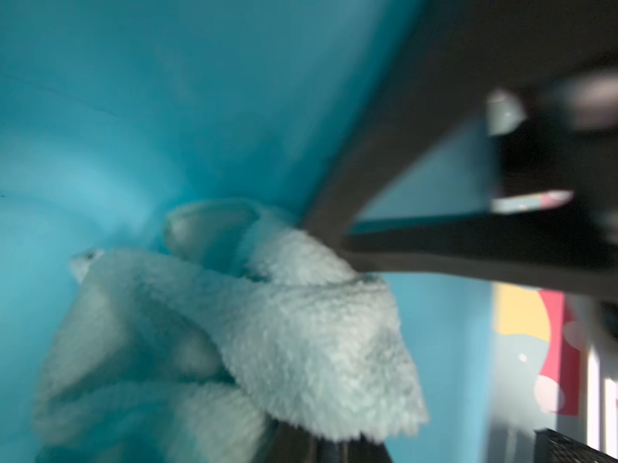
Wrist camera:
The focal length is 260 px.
Please report the distance between the lens and the surface at column 562, row 374. Give it in m. 0.444 metres
Do you think the surface at column 284, row 294 or the surface at column 18, row 168 is closer to the camera? the surface at column 284, row 294
How far does the surface at column 520, row 331 lie from the point of view of this shot in m? 0.494 metres
Which would the camera see as farther away: the surface at column 258, row 284 or the surface at column 549, row 317? the surface at column 549, row 317
depth from camera for the surface at column 554, row 320
Give it in m. 0.482 metres
I need the actual distance from the surface at column 18, row 168 to the surface at column 554, row 320, not the on-screen one. Give it in m. 0.723 metres
need distance the surface at column 284, row 294 to the surface at column 562, row 374
Give it in m. 0.635 metres
